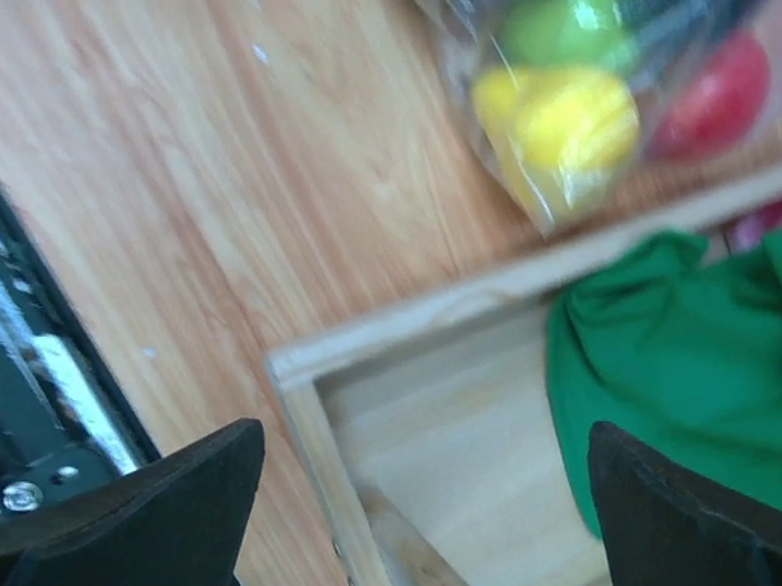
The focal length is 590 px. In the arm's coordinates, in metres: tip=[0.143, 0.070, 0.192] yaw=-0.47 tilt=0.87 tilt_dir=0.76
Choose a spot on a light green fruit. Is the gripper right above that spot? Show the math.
Light green fruit: at (545, 33)
Going straight down, the gripper lands at: (325, 383)
Error right in the picture ≈ 0.096 m
Error up in the picture ≈ 0.163 m
Picture right, in the arm's axes = (cos(yaw), sin(yaw)) = (cos(-0.47), sin(-0.47)) = (0.892, -0.453)
Picture up, in the arm's axes = (-sin(yaw), cos(yaw)) = (0.453, 0.892)
Move = error right · picture right + error up · picture up = 0.096 · (0.892, -0.453) + 0.163 · (0.453, 0.892) = (0.159, 0.102) m
Goal = tip + move = (0.143, 0.070) + (0.159, 0.102) = (0.302, 0.172) m
Distance to move = √(0.159² + 0.102²) = 0.189 m
Lined up (within 0.02 m)? 0.189 ≥ 0.02, so no
